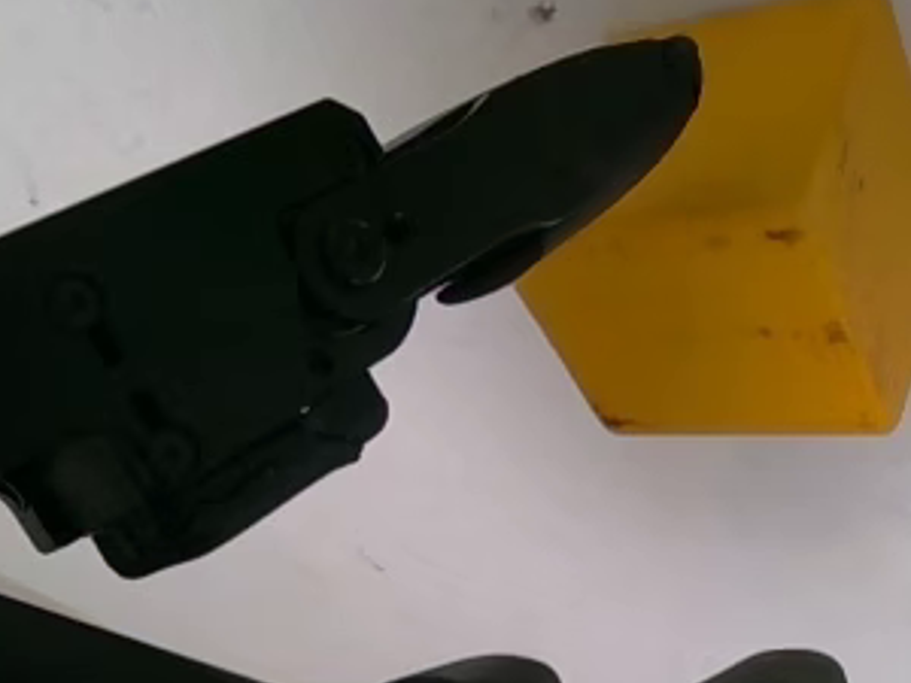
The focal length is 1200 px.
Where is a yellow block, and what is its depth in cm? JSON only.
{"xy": [751, 292], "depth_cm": 15.4}
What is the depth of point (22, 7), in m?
0.242
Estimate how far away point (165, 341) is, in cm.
8.5
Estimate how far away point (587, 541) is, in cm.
33.4
